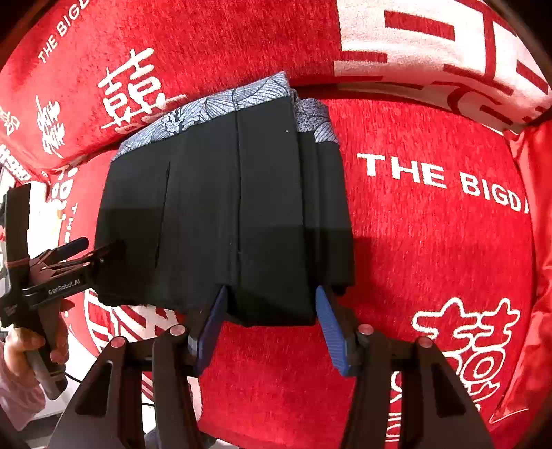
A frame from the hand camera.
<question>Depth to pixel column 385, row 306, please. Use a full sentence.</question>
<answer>The distance between the lens and pixel column 385, row 306 is 0.152 m.</answer>
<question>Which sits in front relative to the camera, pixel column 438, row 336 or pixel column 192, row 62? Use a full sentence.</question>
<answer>Of the two, pixel column 438, row 336 and pixel column 192, row 62, the one nearest the camera is pixel column 438, row 336.</answer>
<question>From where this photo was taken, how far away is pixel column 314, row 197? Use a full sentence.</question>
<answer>By my estimate, pixel column 314, row 197 is 0.138 m from the camera.</answer>
